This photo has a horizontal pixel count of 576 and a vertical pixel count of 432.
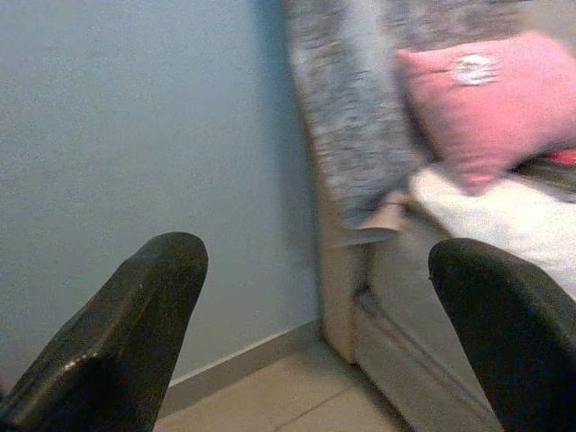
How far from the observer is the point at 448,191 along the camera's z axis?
0.607 m

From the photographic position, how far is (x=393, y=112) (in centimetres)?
66.0

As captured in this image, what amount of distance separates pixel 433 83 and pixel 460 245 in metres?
0.586

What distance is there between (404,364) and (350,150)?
456 millimetres

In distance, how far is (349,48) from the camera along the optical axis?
0.618m

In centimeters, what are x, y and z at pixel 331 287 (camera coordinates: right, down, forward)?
(10.2, 17.9, 92.2)

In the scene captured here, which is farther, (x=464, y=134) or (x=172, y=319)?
(x=464, y=134)

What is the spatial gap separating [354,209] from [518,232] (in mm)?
267

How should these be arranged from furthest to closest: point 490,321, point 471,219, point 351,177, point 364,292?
point 364,292
point 351,177
point 471,219
point 490,321

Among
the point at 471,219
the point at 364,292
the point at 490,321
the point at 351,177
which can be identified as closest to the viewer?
the point at 490,321

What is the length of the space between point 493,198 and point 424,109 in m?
0.182

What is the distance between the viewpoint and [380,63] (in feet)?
2.151

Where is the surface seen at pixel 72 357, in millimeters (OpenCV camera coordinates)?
(-34, 22, 57)

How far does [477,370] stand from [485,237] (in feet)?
1.683

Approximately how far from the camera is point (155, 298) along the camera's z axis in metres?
0.071

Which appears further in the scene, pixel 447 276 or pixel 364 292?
pixel 364 292

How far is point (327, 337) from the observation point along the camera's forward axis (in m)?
1.037

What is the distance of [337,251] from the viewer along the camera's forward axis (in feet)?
2.764

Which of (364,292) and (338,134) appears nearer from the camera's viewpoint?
(338,134)

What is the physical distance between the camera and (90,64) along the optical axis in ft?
1.964

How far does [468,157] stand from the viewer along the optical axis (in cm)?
58.4

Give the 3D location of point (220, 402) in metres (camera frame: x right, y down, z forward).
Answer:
(-0.184, 0.483, 0.945)

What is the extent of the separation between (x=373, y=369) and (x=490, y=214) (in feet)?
1.612
